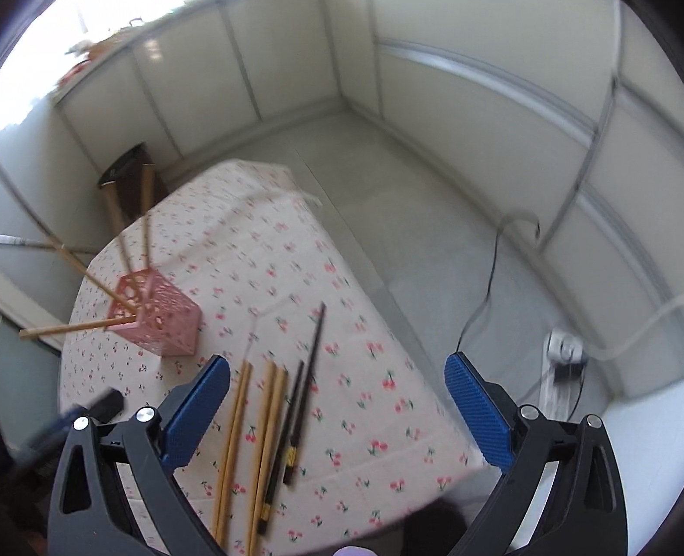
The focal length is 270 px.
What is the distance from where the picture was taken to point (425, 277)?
1.973 feet

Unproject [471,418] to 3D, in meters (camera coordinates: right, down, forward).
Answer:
(0.048, 0.052, 0.081)

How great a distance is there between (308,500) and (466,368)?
215mm

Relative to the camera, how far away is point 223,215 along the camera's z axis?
40.5 cm

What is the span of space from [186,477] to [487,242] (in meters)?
0.772

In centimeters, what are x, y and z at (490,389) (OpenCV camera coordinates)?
(5.3, 3.9, 7.9)

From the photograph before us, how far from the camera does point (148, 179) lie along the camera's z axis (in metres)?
0.763

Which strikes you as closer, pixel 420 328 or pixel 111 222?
pixel 420 328

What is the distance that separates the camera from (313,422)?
0.762 ft

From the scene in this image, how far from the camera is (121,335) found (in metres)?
0.223

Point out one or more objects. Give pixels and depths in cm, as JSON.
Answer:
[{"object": "basket", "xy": [162, 320], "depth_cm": 24.1}, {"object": "tablecloth", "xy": [368, 387], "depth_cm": 24.4}]

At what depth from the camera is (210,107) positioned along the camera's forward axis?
88.1cm

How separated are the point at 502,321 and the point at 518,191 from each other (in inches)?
11.51

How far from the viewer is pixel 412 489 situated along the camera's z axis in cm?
18.3

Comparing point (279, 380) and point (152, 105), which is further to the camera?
point (152, 105)

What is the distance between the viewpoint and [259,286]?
328 mm

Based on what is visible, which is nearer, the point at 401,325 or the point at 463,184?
the point at 401,325

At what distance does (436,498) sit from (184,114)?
4.478ft
